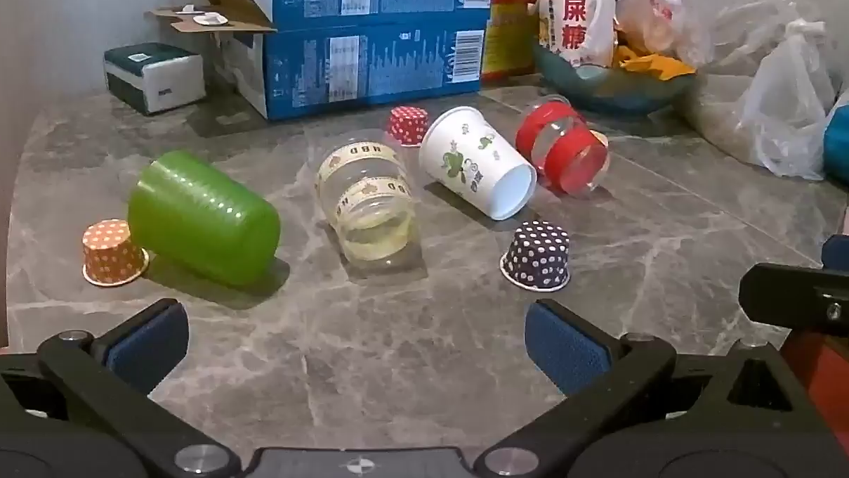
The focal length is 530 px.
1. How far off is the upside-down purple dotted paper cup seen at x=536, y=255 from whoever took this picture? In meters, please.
Around 0.318 meters.
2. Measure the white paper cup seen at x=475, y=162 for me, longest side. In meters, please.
Around 0.098 meters.
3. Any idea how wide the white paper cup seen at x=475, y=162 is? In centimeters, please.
Around 5.8 centimeters.
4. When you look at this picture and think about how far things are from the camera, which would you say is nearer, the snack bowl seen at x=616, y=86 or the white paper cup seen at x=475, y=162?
The white paper cup.
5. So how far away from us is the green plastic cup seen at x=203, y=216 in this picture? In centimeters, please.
Around 30.1 centimeters.
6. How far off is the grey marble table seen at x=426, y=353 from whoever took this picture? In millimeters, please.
Around 275 millimeters.
